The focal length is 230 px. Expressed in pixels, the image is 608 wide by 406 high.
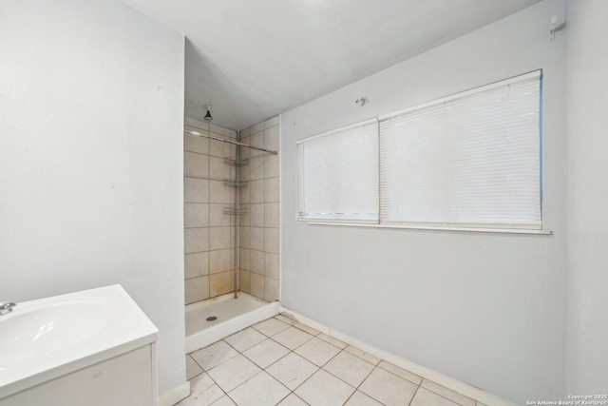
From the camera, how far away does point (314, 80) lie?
1.98 metres

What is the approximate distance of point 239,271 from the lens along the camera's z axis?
3.15 m

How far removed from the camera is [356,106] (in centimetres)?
199

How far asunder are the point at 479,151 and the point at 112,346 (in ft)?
6.33

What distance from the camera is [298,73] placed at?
188cm

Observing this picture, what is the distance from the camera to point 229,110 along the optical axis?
2.56 meters

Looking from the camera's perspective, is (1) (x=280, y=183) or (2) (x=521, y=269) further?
(1) (x=280, y=183)

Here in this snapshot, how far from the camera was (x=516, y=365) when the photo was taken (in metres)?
1.28

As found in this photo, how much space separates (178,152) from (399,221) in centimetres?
163

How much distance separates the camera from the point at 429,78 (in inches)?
63.0

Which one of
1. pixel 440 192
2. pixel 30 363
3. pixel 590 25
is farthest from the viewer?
pixel 440 192

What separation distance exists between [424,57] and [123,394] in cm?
231

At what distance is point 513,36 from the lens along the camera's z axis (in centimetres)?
130

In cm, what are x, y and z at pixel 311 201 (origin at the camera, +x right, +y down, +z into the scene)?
(7, -2, 235)

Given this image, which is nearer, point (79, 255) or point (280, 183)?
point (79, 255)

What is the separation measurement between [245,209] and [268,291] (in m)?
1.10

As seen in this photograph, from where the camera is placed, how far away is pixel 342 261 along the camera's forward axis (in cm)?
207

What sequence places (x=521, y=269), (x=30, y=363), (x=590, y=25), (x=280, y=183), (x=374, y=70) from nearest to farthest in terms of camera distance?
(x=30, y=363) < (x=590, y=25) < (x=521, y=269) < (x=374, y=70) < (x=280, y=183)

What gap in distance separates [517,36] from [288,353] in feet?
8.70

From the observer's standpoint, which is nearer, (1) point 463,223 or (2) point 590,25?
(2) point 590,25

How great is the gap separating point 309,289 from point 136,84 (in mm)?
2140

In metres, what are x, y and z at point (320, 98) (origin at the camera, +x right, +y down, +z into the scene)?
(0.17, -1.05, 2.27)

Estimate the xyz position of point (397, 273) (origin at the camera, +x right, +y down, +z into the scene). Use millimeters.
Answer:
(715, 537, 1731)
